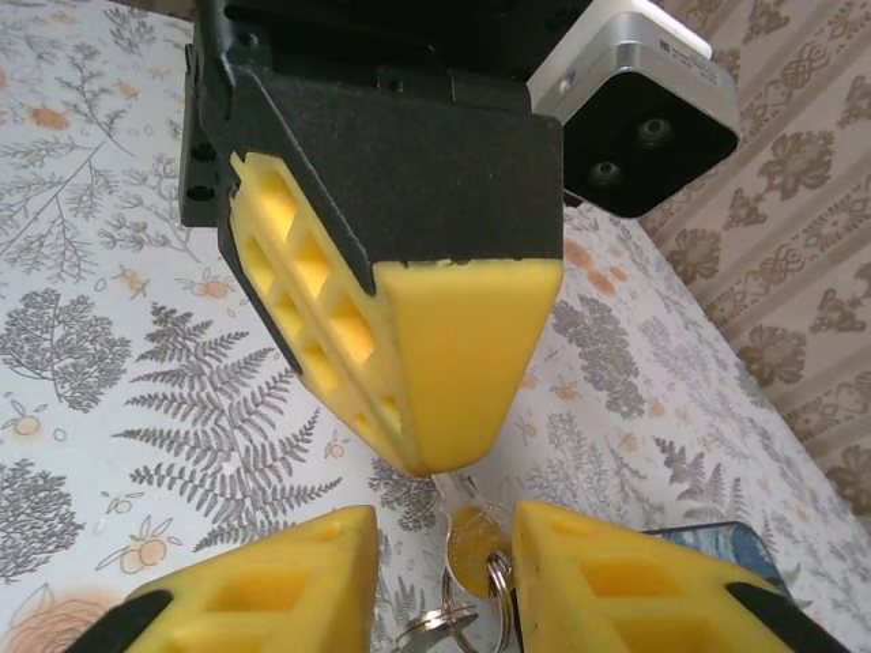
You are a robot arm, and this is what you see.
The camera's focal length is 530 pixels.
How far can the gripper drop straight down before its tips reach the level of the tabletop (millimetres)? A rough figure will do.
184 millimeters
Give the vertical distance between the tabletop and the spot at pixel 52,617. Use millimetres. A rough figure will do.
0 millimeters
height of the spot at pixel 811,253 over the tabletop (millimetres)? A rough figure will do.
113 millimeters
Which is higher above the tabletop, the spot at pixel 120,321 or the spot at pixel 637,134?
The spot at pixel 637,134
